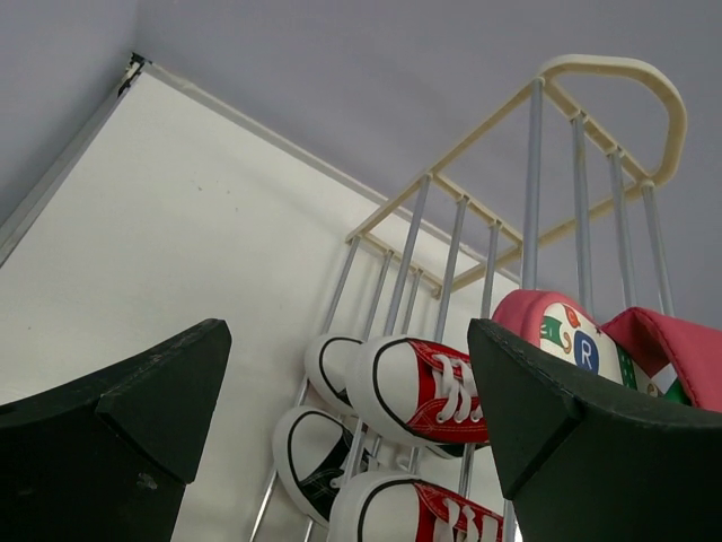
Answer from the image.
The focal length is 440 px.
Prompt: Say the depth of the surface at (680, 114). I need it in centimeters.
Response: The depth is 40cm.

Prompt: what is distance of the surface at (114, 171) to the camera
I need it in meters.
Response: Depth: 0.53m.

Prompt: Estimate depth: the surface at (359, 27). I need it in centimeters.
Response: Looks like 53cm.

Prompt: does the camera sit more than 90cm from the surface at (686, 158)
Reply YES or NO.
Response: NO

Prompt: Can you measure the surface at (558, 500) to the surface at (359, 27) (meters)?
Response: Roughly 0.57m in a straight line.

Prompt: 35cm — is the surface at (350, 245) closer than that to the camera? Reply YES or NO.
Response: NO

